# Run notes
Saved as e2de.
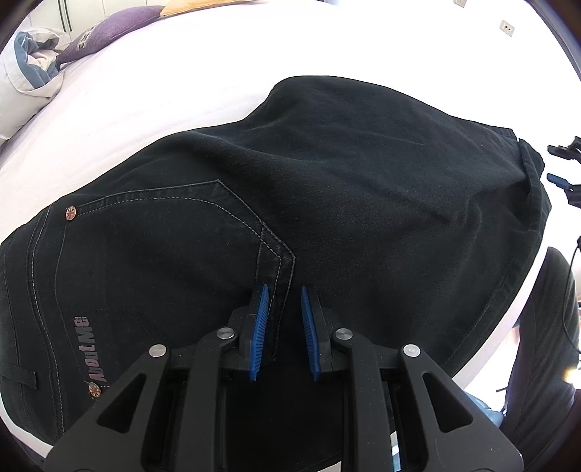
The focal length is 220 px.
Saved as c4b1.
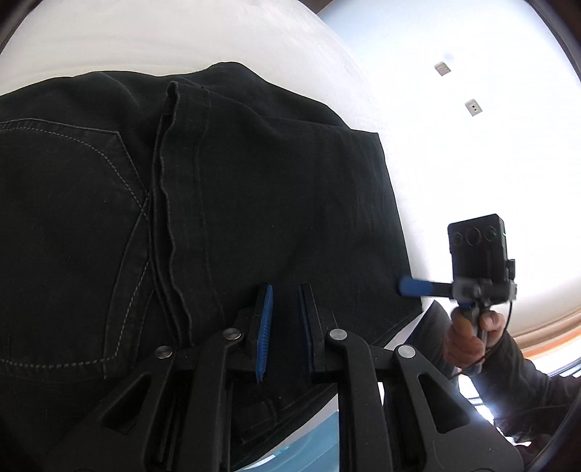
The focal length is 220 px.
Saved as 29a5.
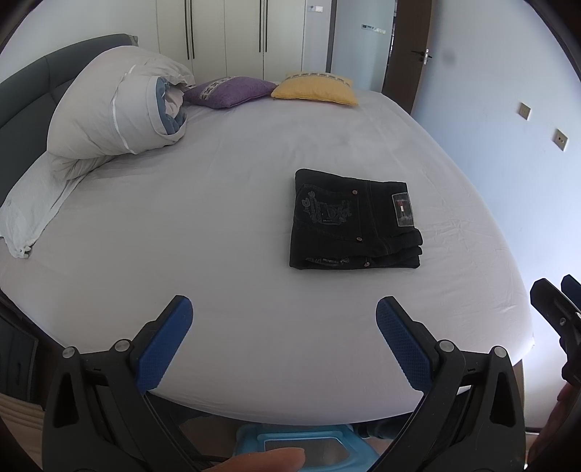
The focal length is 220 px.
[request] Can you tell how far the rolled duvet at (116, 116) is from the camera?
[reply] 45.0 cm
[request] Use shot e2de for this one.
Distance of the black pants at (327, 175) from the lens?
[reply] 13.4 cm
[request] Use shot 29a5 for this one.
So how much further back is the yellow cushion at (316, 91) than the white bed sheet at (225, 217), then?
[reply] 49.8 cm
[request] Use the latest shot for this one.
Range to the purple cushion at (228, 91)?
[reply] 89.0 cm
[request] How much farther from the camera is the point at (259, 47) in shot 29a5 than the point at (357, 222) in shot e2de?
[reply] 161.1 cm
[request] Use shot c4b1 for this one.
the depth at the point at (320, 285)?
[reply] 16.1 cm
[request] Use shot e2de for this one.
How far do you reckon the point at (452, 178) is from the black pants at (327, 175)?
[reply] 11.2 cm
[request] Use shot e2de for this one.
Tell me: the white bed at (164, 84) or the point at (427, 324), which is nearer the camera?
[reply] the point at (427, 324)
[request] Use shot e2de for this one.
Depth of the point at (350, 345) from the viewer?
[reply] 7.1 cm
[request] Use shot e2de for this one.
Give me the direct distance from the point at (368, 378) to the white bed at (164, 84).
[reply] 31.4 cm
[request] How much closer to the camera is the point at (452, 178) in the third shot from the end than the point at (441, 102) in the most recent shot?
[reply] 137.4 cm
